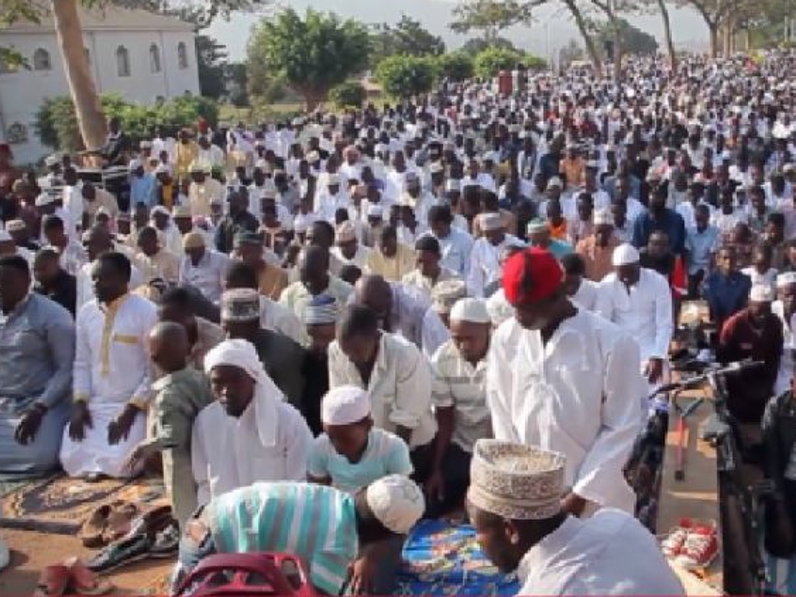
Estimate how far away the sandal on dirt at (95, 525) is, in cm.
475.8
